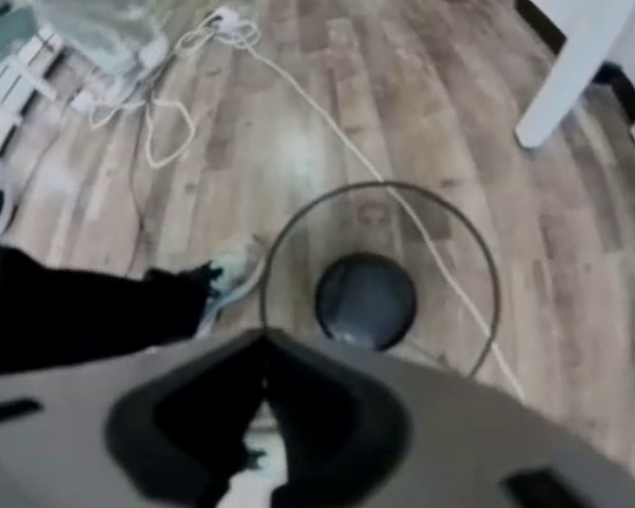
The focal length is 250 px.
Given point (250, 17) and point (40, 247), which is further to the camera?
point (250, 17)

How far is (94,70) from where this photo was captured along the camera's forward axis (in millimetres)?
958

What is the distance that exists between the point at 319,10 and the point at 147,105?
834 millimetres

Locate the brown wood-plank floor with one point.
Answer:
(442,72)

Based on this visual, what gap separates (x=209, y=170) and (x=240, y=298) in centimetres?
36.8

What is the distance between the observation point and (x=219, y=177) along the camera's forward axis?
609 millimetres

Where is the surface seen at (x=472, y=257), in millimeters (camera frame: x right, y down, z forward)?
(316, 15, 494)

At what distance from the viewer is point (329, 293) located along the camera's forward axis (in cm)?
51.4

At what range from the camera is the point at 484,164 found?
52.8 centimetres

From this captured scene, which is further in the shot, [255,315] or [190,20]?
[190,20]

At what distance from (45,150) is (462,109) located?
6.476 feet

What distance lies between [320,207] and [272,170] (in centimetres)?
16.2

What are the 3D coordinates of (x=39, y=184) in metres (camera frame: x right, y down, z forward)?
(-1.420, -0.300, 0.759)

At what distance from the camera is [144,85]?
78.3 cm

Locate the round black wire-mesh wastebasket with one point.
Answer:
[369, 295]

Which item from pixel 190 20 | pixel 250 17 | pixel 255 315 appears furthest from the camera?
pixel 190 20

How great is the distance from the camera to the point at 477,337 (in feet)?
1.517

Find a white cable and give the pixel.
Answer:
(320, 109)

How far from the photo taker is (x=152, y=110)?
723 millimetres

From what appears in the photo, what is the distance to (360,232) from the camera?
0.535 metres
